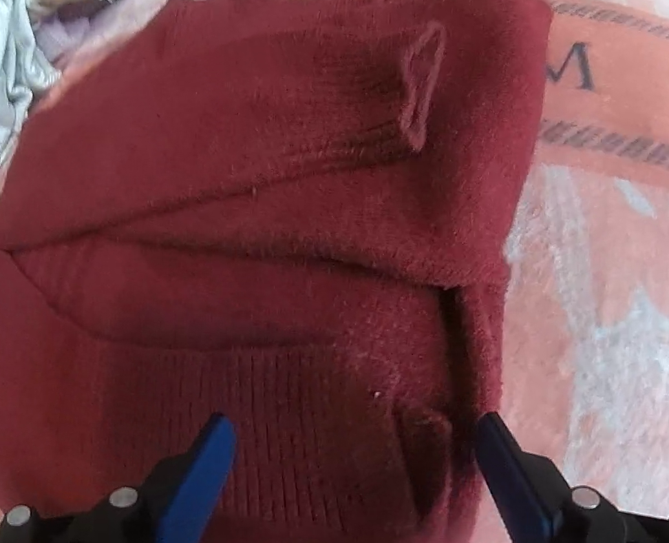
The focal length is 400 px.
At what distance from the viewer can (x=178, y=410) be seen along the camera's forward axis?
6.09 inches

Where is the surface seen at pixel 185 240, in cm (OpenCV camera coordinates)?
(-7.5, -1.7, 19.0)

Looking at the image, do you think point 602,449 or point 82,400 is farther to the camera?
point 82,400

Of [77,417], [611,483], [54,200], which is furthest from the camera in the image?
[54,200]

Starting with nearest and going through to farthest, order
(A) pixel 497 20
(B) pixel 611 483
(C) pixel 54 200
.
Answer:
(B) pixel 611 483, (A) pixel 497 20, (C) pixel 54 200

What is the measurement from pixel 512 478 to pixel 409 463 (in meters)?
0.05

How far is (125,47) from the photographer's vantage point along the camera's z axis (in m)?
0.30

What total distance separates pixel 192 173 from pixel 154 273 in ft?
0.18

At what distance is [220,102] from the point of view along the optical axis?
0.669ft

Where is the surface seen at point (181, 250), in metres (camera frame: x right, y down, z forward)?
(-0.078, -0.012, 0.194)

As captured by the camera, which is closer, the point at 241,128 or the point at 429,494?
the point at 429,494

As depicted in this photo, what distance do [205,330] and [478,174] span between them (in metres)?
0.13

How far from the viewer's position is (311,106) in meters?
0.18

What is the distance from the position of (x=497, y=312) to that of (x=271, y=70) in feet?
0.56

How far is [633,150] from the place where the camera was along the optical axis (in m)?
0.14

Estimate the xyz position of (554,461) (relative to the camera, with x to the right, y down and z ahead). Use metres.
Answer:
(0.081, 0.068, 0.116)

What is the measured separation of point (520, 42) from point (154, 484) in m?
0.21

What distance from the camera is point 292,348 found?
150 millimetres

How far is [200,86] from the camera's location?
0.22 m

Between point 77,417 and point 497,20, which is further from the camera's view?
point 77,417

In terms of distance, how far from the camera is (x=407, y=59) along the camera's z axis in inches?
5.88

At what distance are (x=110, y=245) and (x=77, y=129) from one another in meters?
0.15

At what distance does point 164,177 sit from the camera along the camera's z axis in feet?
0.66
